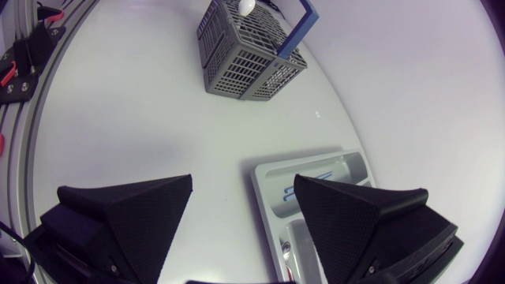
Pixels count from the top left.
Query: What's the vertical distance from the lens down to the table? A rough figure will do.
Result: The camera is at 222 mm.
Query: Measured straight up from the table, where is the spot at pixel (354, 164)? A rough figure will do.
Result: Its height is 28 mm.
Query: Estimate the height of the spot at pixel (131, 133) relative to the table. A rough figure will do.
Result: Its height is 0 mm.
